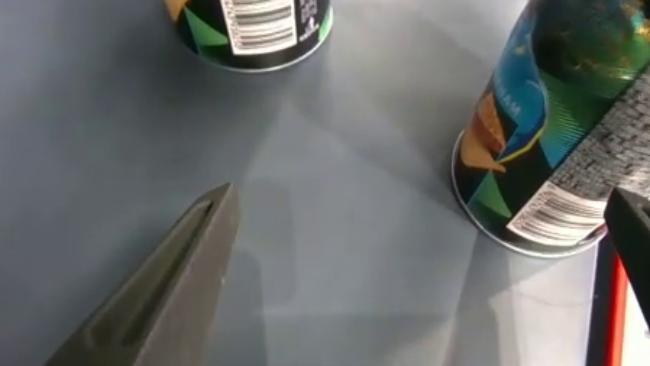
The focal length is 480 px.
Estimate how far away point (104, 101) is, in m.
0.180
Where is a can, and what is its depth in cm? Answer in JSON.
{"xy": [248, 0], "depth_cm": 16.1}
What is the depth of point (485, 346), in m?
0.155
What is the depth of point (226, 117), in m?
0.181
